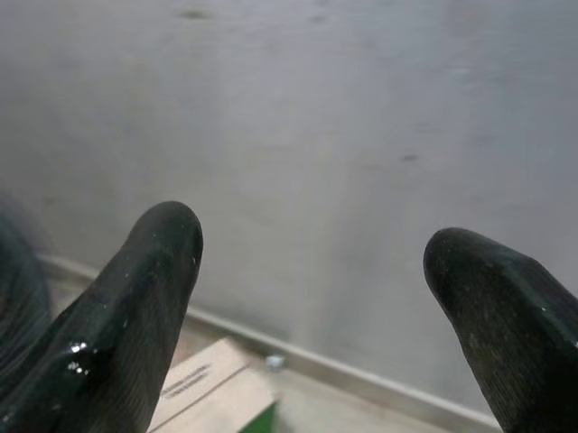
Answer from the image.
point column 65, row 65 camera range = 793 mm
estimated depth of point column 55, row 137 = 858 mm
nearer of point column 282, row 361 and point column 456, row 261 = Point column 456, row 261
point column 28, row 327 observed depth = 272 mm
